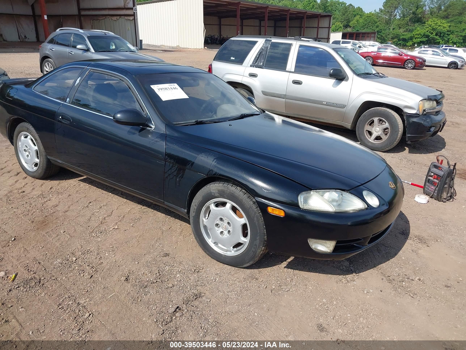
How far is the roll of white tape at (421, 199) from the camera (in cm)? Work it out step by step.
Opposite edges: (414, 198), (428, 200)
Real span ≈ 18.5 cm
Apparent span = √((428 - 414)² + (200 - 198)²) = 14 px
Focal length ≈ 350 px
Distance from the camera = focal length × real span / apparent span = 350 × 18.5 / 14 = 462.5 cm
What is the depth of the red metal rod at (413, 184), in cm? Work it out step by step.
Opposite edges: (401, 181), (423, 187)
Real span ≈ 31.3 cm
Apparent span = √((423 - 401)² + (187 - 181)²) = 23 px
Distance from the camera = focal length × real span / apparent span = 350 × 31.3 / 23 = 476.3 cm
